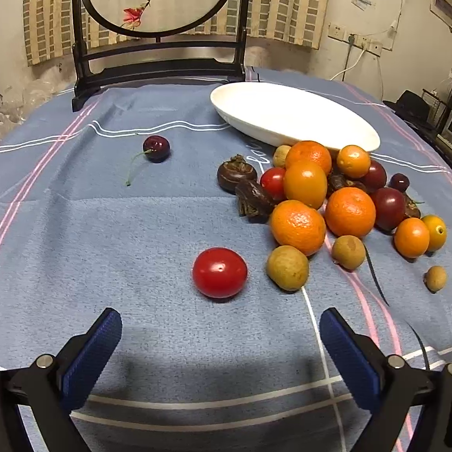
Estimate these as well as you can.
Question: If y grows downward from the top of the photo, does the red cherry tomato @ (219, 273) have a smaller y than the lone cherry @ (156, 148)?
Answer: no

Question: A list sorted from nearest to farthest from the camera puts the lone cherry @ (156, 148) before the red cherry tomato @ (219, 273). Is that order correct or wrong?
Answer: wrong

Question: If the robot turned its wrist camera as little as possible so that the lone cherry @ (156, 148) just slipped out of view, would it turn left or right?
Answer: right

